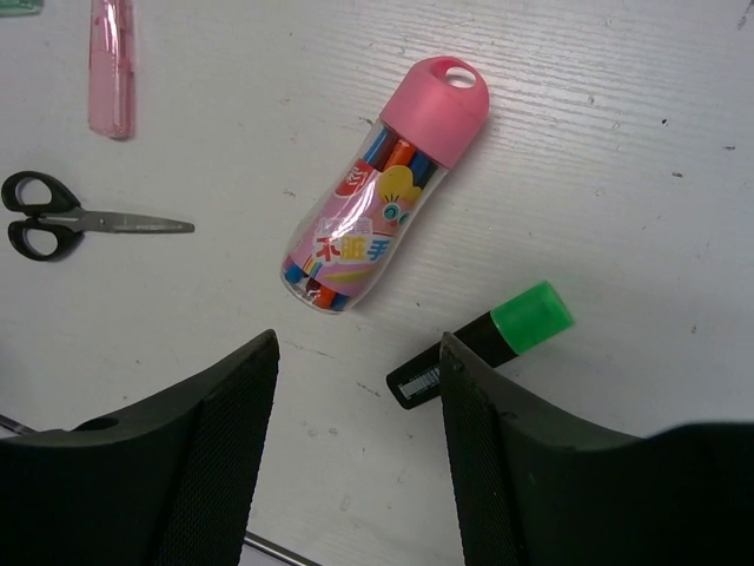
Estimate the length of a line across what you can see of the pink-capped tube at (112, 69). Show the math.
Real size ≈ 2.5 cm
Edges: (90, 69), (132, 69)
Size in pixels = 132 − 90 = 42 px
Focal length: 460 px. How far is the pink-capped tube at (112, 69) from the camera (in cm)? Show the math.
Depth = focal length × real size / size in pixels = 460 × 2.5 / 42 = 27.4 cm
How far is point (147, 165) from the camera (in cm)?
29.8
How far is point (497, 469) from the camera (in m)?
0.078
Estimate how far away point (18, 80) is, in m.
0.317
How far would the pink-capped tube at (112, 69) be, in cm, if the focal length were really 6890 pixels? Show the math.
Depth = focal length × real size / size in pixels = 6890 × 2.5 / 42 = 410.1 cm
